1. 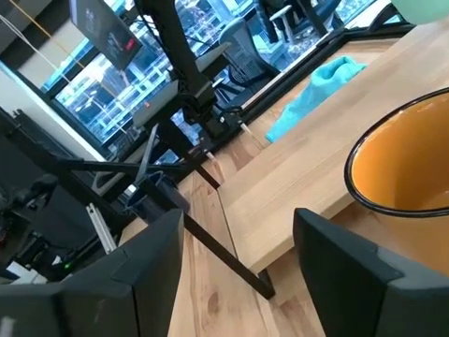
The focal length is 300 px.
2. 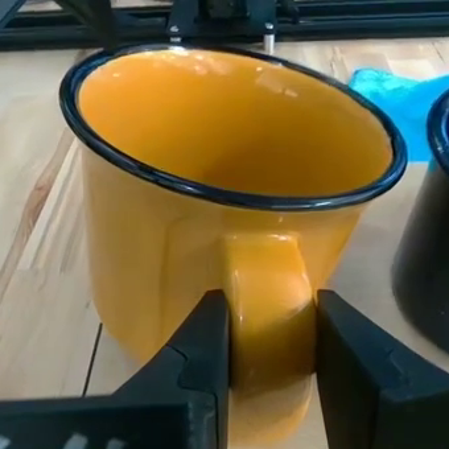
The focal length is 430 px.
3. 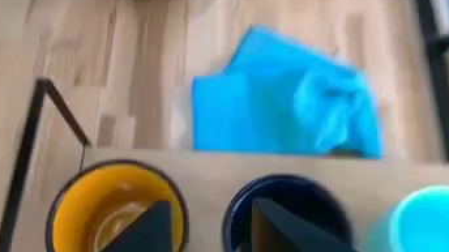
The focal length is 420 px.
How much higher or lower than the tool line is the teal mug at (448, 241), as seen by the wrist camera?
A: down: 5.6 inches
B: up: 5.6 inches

A

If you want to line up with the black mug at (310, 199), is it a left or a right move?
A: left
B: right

B

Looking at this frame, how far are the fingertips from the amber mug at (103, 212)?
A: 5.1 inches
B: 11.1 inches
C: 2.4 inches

B

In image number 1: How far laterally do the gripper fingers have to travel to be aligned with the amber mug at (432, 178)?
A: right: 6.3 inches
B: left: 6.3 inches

A

